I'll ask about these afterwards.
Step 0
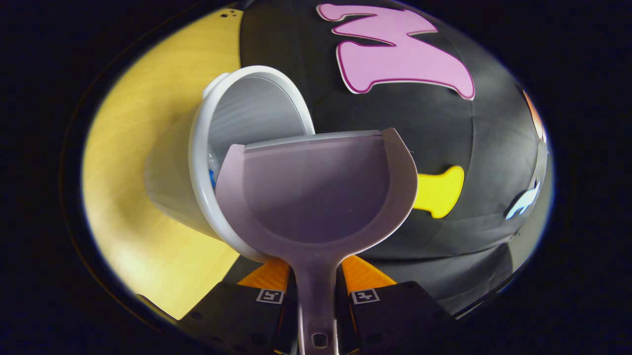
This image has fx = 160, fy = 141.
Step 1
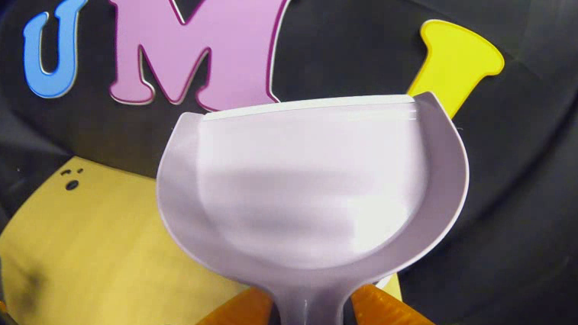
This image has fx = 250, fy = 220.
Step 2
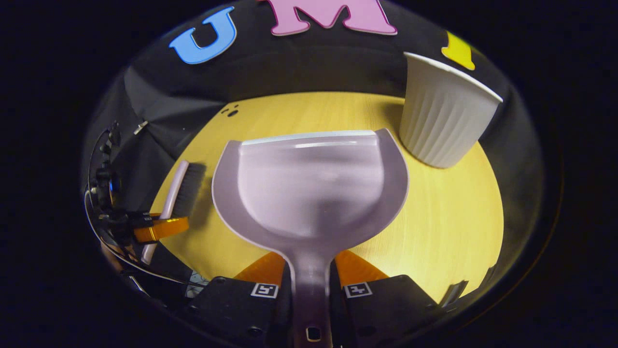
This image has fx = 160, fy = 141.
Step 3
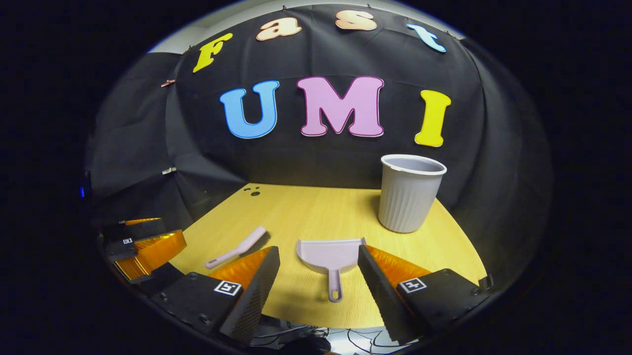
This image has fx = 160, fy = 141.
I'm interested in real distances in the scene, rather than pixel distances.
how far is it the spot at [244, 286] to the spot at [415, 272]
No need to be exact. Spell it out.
Ten centimetres
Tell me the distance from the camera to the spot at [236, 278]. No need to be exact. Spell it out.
Seven centimetres
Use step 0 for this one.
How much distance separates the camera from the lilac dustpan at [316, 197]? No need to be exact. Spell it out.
Sixteen centimetres
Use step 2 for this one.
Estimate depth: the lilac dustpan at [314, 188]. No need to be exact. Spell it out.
Eighteen centimetres
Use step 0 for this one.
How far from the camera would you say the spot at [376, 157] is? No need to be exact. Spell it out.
Seventeen centimetres
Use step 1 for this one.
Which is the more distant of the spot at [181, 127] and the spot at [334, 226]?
The spot at [181, 127]
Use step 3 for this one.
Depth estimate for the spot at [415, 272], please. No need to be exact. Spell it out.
Seven centimetres
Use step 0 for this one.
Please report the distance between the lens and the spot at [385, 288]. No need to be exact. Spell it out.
Six centimetres
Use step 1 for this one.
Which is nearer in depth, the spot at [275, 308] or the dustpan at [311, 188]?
The spot at [275, 308]
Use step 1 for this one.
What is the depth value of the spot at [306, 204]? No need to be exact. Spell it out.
Seventeen centimetres
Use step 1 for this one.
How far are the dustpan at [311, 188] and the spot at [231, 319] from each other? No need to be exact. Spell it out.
Eleven centimetres
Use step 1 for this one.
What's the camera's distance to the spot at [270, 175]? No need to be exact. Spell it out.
Eighteen centimetres
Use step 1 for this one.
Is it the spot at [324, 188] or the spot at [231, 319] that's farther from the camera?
The spot at [324, 188]
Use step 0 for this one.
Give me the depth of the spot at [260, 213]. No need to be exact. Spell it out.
Sixteen centimetres
